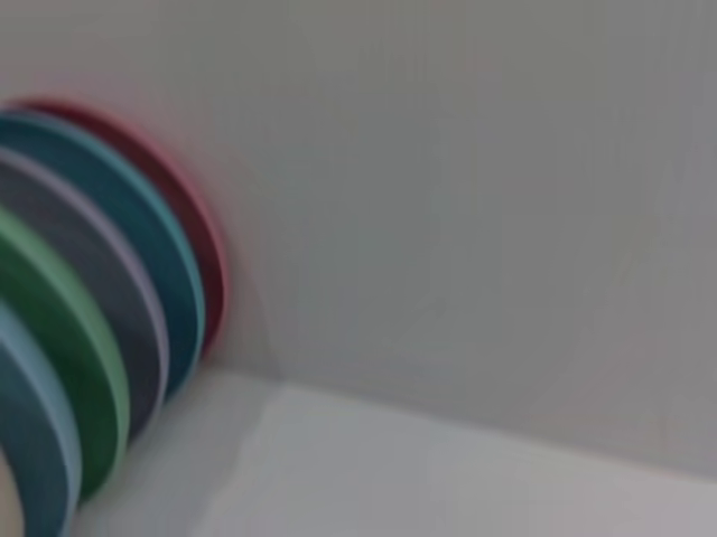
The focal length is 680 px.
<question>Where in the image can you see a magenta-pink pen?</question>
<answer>No magenta-pink pen in view, so I can't say.</answer>
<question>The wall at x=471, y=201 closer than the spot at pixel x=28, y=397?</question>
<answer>no</answer>
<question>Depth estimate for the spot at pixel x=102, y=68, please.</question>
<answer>35.7 centimetres</answer>
